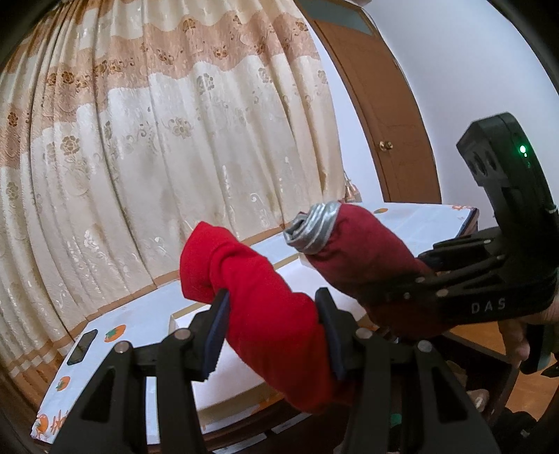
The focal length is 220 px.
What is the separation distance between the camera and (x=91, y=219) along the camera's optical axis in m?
0.50

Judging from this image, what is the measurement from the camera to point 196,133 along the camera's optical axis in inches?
24.66

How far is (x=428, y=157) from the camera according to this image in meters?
1.28

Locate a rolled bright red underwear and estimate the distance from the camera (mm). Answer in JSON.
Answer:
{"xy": [258, 300], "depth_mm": 101}

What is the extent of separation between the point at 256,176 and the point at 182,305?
18.96 inches

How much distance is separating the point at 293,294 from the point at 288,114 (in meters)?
0.78

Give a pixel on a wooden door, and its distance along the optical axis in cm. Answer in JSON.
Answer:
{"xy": [381, 115], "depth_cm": 101.9}

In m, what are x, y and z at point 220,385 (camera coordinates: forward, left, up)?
(0.215, 0.066, -0.182)

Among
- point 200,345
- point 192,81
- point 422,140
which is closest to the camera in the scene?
point 200,345

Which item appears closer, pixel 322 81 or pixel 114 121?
pixel 114 121

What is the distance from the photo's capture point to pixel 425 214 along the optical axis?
0.46 meters

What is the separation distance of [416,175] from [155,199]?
1540 millimetres

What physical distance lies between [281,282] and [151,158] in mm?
667

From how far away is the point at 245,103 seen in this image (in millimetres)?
668

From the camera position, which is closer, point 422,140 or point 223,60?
point 223,60

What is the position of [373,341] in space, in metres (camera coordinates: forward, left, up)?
(0.068, -0.038, -0.039)

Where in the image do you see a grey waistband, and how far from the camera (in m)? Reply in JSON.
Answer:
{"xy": [312, 227], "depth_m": 0.129}

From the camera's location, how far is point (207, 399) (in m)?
0.19

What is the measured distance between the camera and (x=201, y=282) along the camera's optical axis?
4.79 inches

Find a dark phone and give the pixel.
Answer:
[82,345]

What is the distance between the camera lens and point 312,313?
9.5 centimetres
